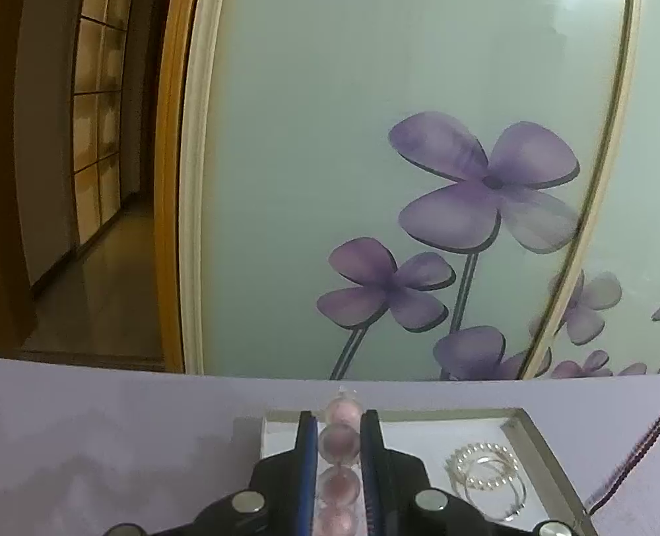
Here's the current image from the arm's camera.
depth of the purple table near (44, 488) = 25.4 centimeters.
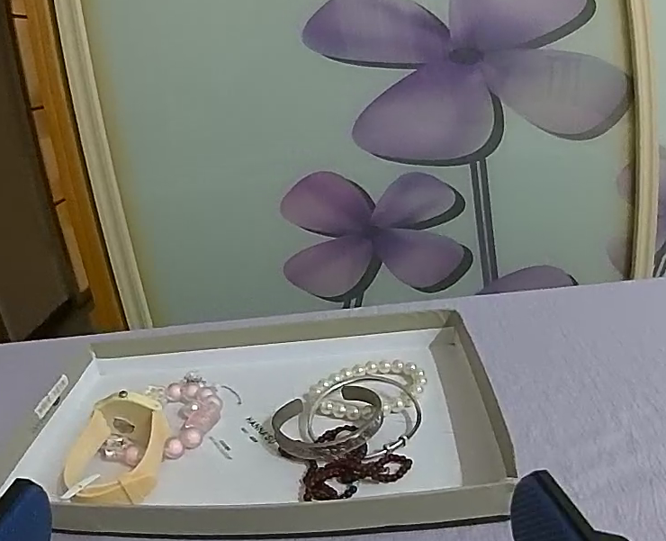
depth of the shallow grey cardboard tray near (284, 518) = 24.1 centimeters.
